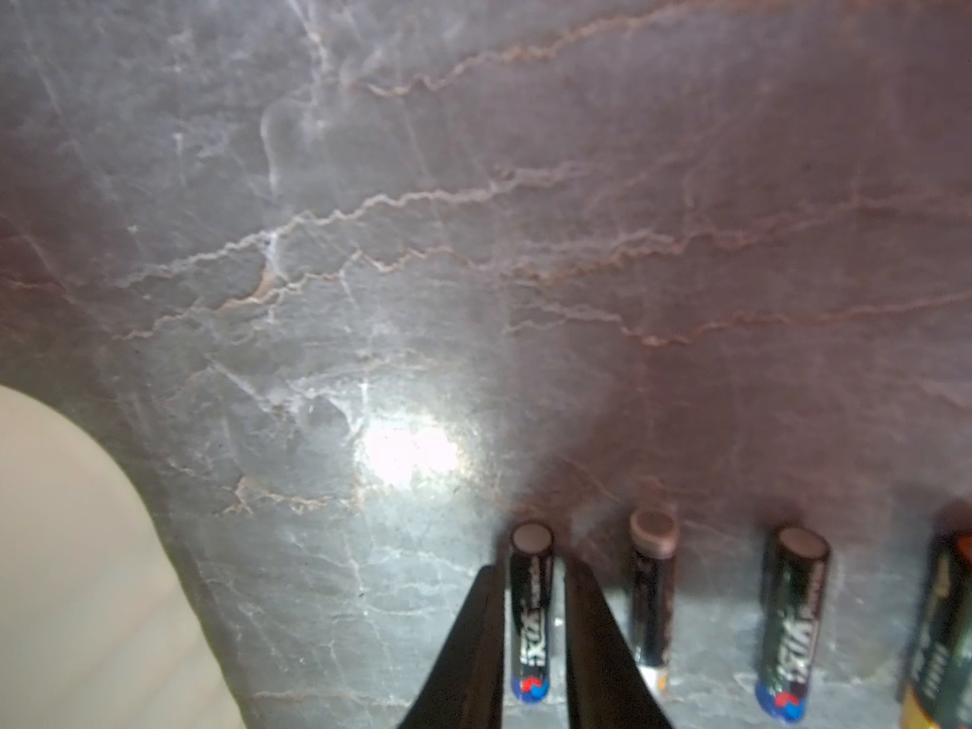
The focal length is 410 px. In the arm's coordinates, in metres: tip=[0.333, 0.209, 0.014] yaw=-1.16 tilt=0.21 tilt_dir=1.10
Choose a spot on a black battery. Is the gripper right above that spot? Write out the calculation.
Black battery: pixel (530, 630)
Going straight down, the gripper lands at: (530, 590)
Error right in the image ≈ 0.000 m
Error up in the image ≈ -0.004 m
Image right, in the arm's axes = (cos(yaw), sin(yaw)) = (cos(-1.16), sin(-1.16)) = (0.399, -0.917)
Image up, in the arm's axes = (-sin(yaw), cos(yaw)) = (0.917, 0.399)
Move = error right × image right + error up × image up = 0.000 × (0.399, -0.917) + (-0.004) × (0.917, 0.399) = (-0.004, -0.002) m
Target = tip + move = (0.333, 0.209) + (-0.004, -0.002) = (0.329, 0.207) m
Distance to move = √((-0.004)² + (-0.002)²) = 0.004 m
Lined up (within 0.02 m)? 0.004 < 0.02, so yes
